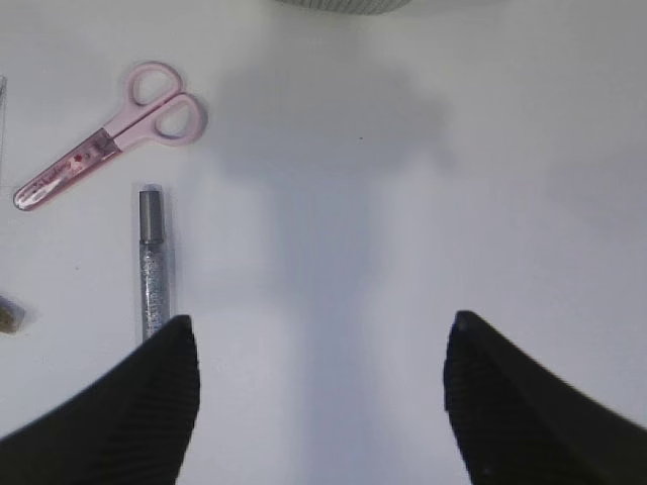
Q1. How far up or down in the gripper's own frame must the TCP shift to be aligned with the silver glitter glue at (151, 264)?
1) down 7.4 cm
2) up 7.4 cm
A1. 1

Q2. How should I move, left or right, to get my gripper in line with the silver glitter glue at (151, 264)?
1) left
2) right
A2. 1

